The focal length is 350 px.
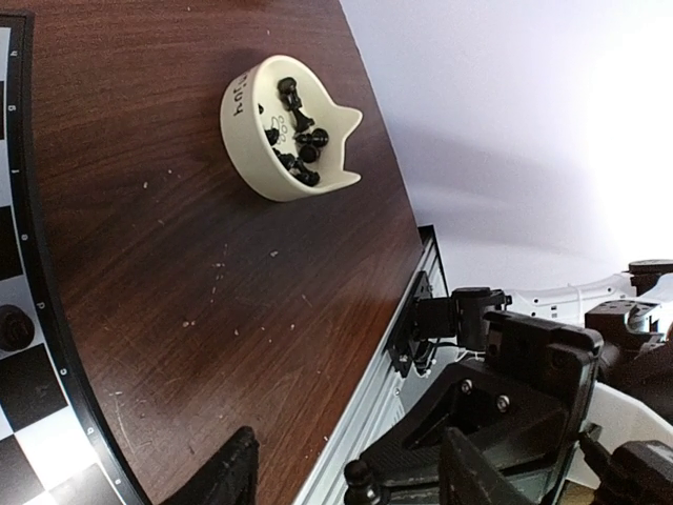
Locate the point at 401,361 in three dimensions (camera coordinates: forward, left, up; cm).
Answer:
(46.9, -7.5, -13.5)

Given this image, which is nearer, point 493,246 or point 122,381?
point 122,381

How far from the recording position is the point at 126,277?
174mm

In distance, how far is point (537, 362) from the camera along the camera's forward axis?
5.21 inches

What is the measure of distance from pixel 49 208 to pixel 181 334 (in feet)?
0.359

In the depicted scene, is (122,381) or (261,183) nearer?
(122,381)

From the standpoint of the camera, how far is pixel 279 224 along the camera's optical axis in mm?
300

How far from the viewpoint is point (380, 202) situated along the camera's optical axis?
0.493m

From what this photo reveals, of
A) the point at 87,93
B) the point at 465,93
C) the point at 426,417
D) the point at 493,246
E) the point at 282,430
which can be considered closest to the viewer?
the point at 426,417

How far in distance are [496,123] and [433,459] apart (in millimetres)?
576

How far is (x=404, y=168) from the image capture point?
64.2 cm

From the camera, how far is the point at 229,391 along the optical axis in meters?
0.228

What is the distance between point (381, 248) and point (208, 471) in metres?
0.424

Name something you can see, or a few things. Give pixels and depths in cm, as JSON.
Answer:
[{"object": "cream bowl", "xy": [252, 158], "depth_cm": 24.8}]

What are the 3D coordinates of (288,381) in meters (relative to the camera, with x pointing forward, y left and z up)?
(0.284, 0.048, -0.100)

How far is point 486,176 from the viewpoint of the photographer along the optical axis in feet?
1.941

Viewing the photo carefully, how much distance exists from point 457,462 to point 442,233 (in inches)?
25.23

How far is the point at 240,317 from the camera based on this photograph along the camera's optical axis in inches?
9.81
